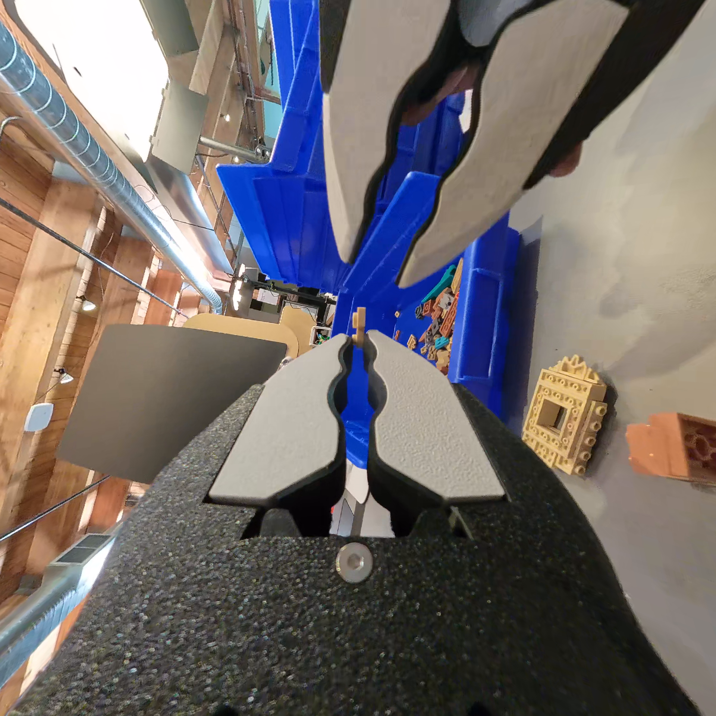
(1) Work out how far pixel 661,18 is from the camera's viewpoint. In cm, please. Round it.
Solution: Roughly 7 cm from the viewpoint.
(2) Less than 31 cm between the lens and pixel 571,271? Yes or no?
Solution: Yes
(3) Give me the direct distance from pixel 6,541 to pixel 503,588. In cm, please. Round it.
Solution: Roughly 523 cm in a straight line.
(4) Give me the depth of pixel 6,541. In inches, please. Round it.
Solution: 125 in from the camera.
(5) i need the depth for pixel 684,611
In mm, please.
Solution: Its depth is about 112 mm.
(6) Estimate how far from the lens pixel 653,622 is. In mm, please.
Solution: It's roughly 119 mm from the lens.
